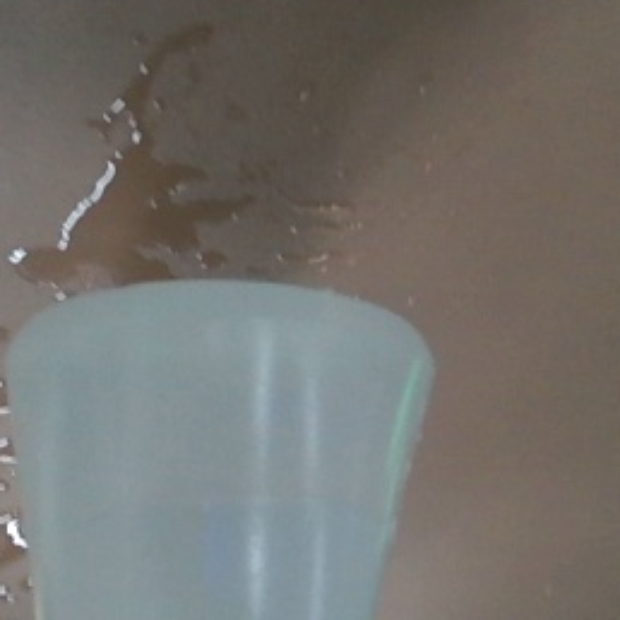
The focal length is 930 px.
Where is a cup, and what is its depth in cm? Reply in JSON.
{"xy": [217, 433], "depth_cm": 11.9}
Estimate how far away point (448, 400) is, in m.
0.401
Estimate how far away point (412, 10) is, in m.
0.242
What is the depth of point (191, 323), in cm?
12.1
